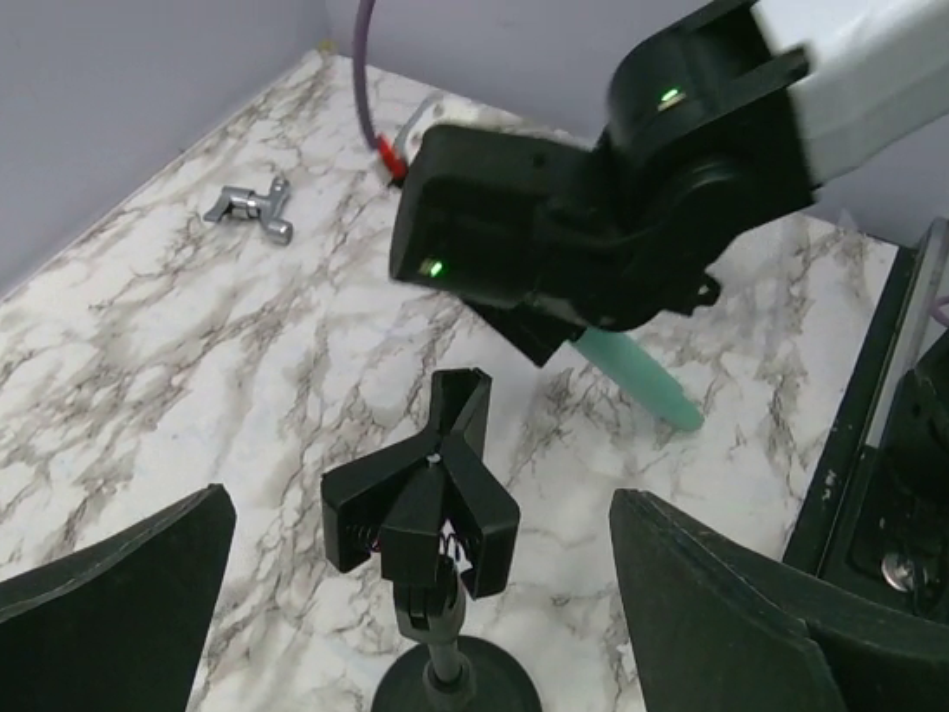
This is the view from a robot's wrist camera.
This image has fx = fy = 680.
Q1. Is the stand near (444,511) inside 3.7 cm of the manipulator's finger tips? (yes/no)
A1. Yes.

